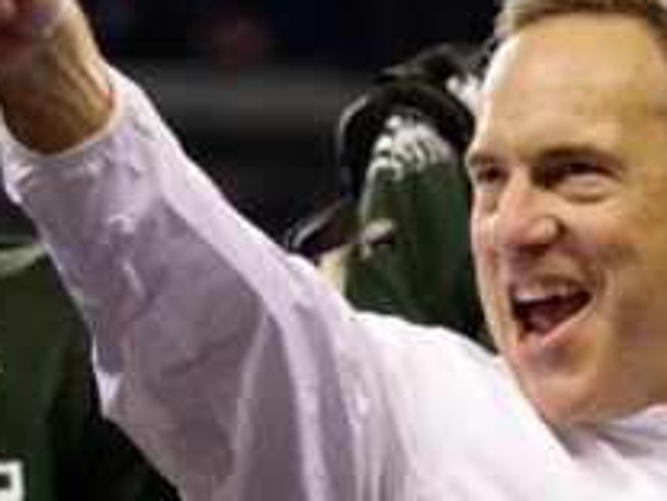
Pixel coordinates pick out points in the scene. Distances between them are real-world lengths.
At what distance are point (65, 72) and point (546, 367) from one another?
4.17ft

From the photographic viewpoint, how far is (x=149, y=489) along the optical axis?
7936 mm

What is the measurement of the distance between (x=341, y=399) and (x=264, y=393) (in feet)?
0.61

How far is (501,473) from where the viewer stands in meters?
7.43

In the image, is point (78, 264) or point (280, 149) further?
point (280, 149)

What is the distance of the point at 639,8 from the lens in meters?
7.68

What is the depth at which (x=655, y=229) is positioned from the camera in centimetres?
752

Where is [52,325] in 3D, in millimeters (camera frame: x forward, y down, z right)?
(7998, 93, -345)

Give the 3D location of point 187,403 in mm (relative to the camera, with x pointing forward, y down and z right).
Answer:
(6796, 159, -153)

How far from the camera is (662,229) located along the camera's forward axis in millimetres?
7537

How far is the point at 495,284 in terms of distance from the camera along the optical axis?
756 cm

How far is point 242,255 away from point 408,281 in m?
1.30

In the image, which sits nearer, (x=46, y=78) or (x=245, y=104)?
(x=46, y=78)

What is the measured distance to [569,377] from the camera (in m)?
7.50

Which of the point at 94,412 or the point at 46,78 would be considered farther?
the point at 94,412

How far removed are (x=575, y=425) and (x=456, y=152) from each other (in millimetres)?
544

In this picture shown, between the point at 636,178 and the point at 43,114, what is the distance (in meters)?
1.25

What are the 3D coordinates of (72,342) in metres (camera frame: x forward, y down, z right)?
(7.99, 0.11, -0.32)

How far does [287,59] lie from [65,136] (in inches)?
68.2

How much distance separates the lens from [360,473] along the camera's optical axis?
7109 millimetres

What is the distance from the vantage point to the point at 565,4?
770 cm
